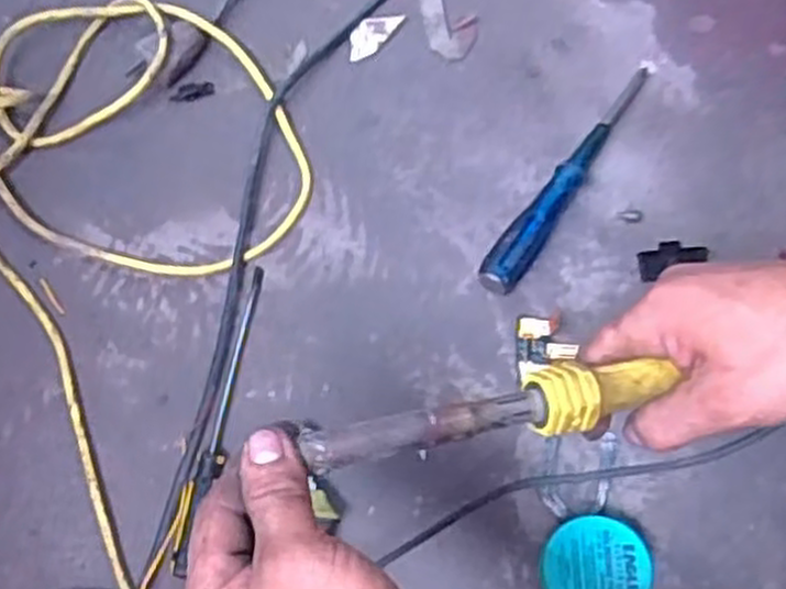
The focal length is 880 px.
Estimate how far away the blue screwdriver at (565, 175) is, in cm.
60.1
